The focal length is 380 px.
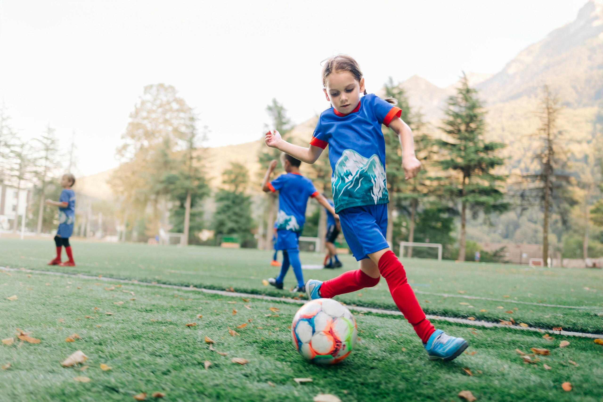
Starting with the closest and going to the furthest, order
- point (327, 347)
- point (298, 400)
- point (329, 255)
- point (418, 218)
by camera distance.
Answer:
1. point (298, 400)
2. point (327, 347)
3. point (329, 255)
4. point (418, 218)

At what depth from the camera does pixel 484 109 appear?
3030 centimetres

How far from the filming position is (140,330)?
8.90 feet

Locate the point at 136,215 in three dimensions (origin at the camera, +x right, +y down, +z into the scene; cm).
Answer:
(-1877, 164, 4347)

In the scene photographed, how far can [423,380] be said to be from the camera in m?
1.88

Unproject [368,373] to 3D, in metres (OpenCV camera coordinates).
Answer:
(0.35, 0.90, 1.99)

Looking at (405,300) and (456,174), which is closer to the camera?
(405,300)

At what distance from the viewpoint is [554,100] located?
28828 mm

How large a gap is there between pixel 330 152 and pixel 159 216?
148 feet

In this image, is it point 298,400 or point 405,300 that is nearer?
point 298,400

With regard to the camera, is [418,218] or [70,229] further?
[418,218]

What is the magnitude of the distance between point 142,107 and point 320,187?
23118 millimetres

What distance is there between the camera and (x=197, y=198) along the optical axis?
4184 centimetres

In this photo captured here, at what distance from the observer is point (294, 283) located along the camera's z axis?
20.9 feet

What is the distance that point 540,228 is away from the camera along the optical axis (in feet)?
166

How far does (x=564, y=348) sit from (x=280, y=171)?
112ft

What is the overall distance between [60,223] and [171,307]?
4601 millimetres

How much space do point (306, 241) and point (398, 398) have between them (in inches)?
1465

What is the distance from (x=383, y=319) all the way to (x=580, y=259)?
40.9 meters

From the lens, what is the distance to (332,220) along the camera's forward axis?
31.6 feet

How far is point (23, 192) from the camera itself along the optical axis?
1644 inches

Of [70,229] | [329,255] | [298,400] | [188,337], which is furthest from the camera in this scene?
[329,255]

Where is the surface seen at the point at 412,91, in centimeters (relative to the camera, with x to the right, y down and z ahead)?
(1036, -1026, 3562)
